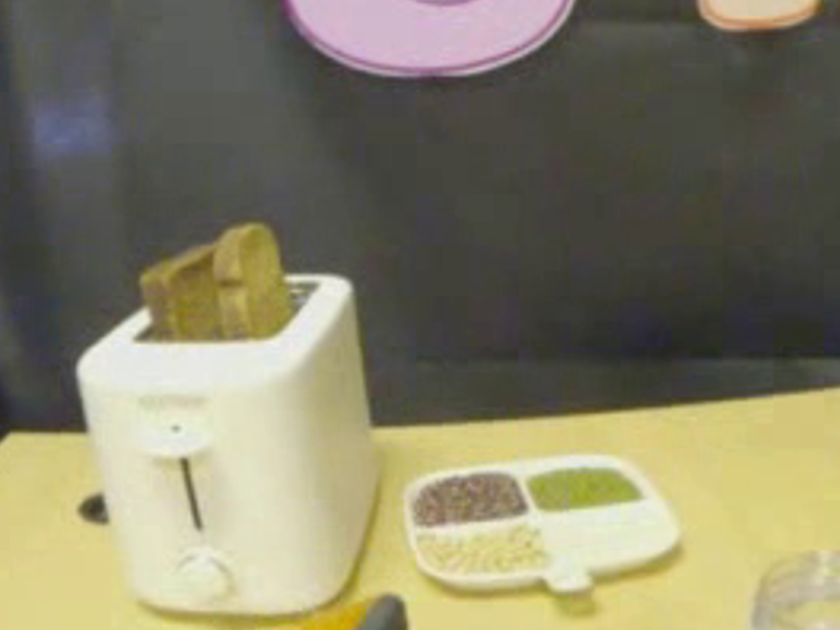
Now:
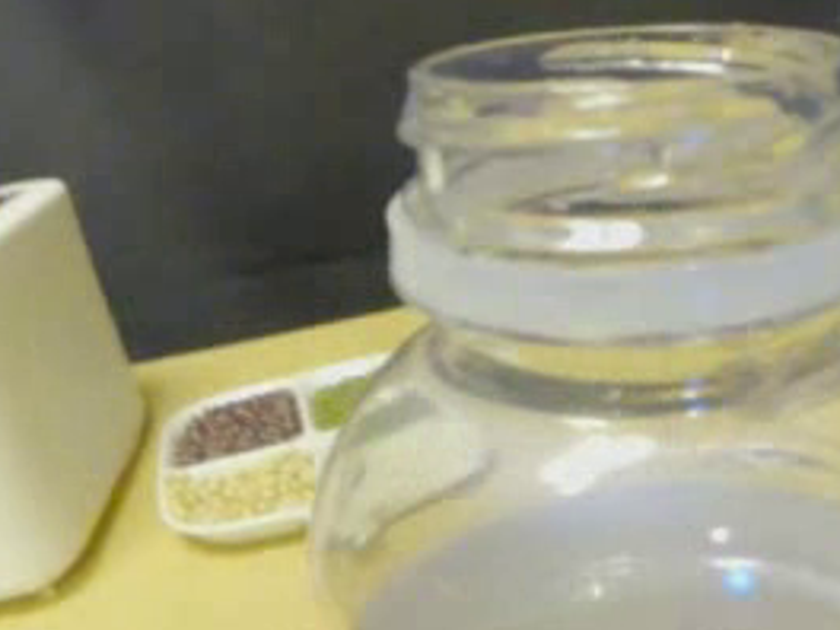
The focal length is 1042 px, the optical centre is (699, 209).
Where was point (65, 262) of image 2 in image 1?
[348, 346]
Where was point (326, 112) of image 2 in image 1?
[546, 239]
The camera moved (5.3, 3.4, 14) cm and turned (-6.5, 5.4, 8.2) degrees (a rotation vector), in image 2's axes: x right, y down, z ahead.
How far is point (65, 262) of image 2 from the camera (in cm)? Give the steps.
In image 1: (348, 346)
Lens distortion: too large to triangulate
Estimated depth ≈ 43.1 cm
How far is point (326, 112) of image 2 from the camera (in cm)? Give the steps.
In image 1: (546, 239)
Lens distortion: too large to triangulate
Estimated depth ≈ 73.0 cm
